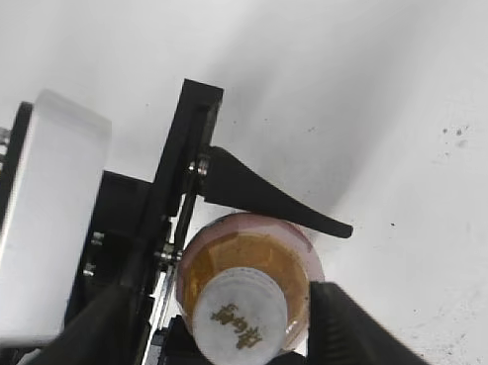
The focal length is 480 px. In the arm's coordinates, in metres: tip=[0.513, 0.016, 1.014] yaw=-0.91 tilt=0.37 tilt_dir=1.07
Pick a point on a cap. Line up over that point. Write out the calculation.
Cap: pixel (243, 320)
Spot straight below the gripper: (233, 292)
Offset right in the image ≈ 0.003 m
Offset up in the image ≈ -0.009 m
Image right, in the arm's axes = (cos(yaw), sin(yaw)) = (cos(-0.91), sin(-0.91)) = (0.614, -0.790)
Image up, in the arm's axes = (-sin(yaw), cos(yaw)) = (0.790, 0.614)
Move = offset right × image right + offset up × image up = 0.003 × (0.614, -0.790) + (-0.009) × (0.790, 0.614) = (-0.005, -0.008) m
Goal = tip + move = (0.513, 0.016) + (-0.005, -0.008) = (0.508, 0.008) m
Distance to move = √((-0.005)² + (-0.008)²) = 0.009 m
Lined up already (within 0.02 m)? 0.009 < 0.02, so yes
